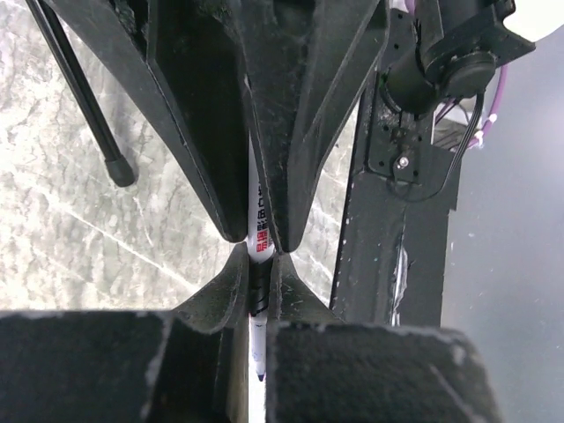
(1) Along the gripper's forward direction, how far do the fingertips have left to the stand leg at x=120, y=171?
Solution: 124 millimetres
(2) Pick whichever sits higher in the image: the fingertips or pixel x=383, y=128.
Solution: pixel x=383, y=128
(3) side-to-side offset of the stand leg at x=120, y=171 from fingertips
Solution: left 128 millimetres
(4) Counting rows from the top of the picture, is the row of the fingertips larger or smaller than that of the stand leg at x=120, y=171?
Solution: larger
